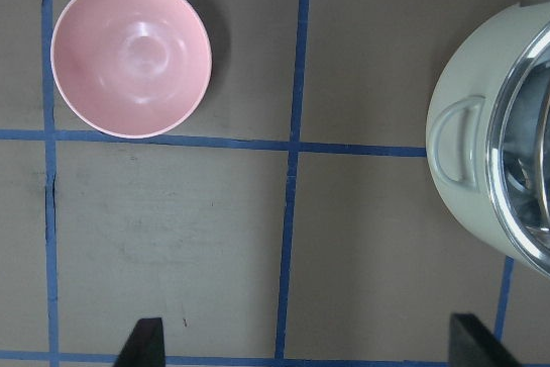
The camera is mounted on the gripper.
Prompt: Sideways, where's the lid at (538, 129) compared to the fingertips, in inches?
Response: right 7.3 inches

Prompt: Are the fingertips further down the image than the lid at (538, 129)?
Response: yes

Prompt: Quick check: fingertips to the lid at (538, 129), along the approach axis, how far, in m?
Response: 0.183 metres

